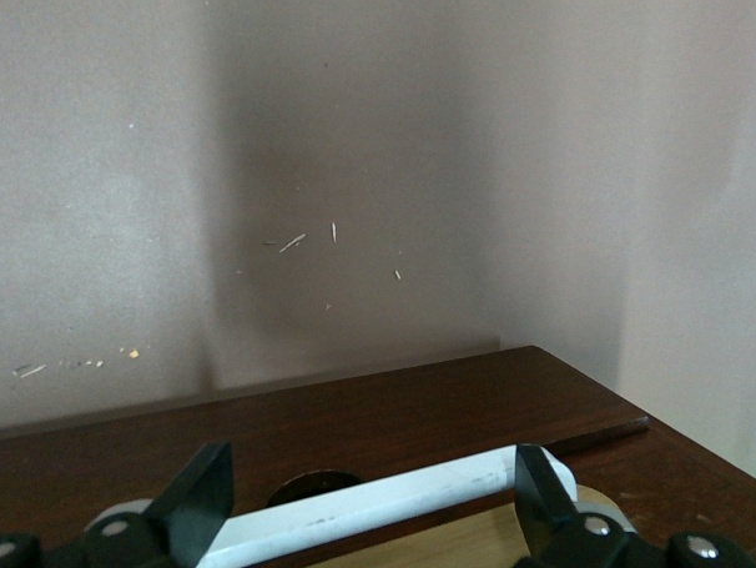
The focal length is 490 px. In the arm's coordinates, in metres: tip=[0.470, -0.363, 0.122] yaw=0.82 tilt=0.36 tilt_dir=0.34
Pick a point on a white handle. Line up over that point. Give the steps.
White handle: at (373, 513)
Spot straight below the gripper: (315, 331)
Offset right in the picture: about -0.003 m
Offset up in the picture: about -0.016 m
Picture right, in the arm's axes = (cos(yaw), sin(yaw)) = (cos(0.82), sin(0.82)) = (0.682, 0.731)
Picture up, in the arm's axes = (-sin(yaw), cos(yaw)) = (-0.731, 0.682)
Move = offset right * picture right + offset up * picture up = -0.003 * (0.682, 0.731) + (-0.016) * (-0.731, 0.682) = (0.010, -0.013) m
Target = tip + move = (0.470, -0.363) + (0.010, -0.013) = (0.480, -0.376) m
Length of the move = sqrt(0.010^2 + (-0.013)^2) = 0.016 m
Lined up before moving (within 0.02 m)? 0.016 < 0.02, so yes
